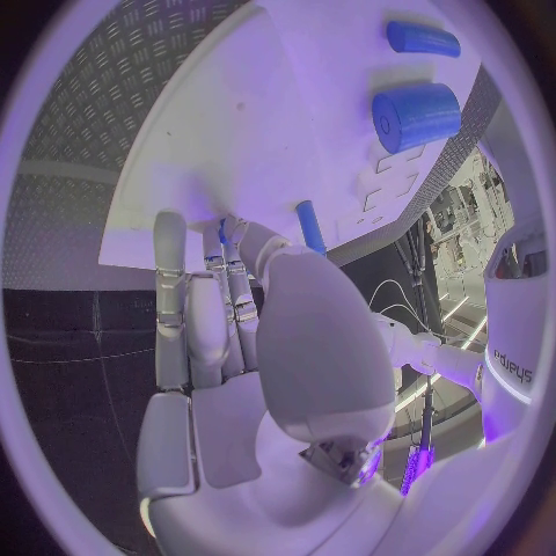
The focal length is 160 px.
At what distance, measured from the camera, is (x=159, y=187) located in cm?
8.2

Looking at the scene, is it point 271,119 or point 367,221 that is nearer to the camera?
point 271,119

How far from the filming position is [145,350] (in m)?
0.49

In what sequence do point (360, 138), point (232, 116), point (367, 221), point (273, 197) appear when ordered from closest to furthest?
point (232, 116)
point (360, 138)
point (273, 197)
point (367, 221)

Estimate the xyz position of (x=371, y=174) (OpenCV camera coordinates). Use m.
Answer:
(0.094, -0.077, 0.117)

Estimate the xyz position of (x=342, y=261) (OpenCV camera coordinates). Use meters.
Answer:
(0.289, -0.051, 0.600)

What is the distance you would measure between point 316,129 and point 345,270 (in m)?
0.73

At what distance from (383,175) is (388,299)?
0.72m

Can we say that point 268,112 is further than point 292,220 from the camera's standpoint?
No

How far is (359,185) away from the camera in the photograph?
0.14 meters

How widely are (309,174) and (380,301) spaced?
748 millimetres

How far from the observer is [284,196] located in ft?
0.44

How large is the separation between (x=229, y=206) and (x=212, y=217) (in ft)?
0.06

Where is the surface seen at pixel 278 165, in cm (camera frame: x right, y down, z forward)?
(0.5, -6.5, 10.2)

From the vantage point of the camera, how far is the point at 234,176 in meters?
0.10

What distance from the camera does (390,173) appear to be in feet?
0.37

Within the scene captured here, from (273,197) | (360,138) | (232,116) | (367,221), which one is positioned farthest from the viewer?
(367,221)

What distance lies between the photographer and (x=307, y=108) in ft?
0.22

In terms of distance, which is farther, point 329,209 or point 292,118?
point 329,209

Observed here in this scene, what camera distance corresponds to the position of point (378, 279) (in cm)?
65.6

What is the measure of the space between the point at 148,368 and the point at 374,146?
2.651 ft

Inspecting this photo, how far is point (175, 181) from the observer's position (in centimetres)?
8.4

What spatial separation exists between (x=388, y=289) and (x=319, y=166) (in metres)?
0.76
